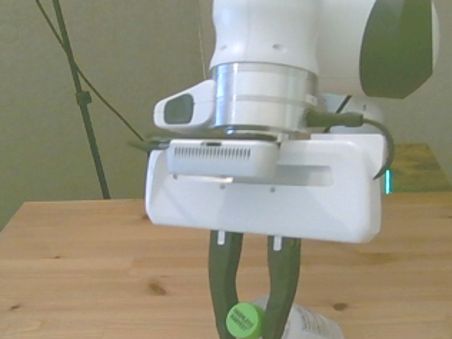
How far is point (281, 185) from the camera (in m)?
0.424
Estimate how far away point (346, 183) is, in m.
0.401
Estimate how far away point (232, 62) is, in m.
0.409
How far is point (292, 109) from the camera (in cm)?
41.3
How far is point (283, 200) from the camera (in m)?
0.423
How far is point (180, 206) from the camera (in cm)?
46.4
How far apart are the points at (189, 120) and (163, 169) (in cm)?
5.4
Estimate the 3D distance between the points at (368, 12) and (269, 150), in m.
0.150
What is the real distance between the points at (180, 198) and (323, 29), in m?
0.186
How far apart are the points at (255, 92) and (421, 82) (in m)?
0.170
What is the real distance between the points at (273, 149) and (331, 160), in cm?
4.6
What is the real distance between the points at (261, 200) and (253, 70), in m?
0.096
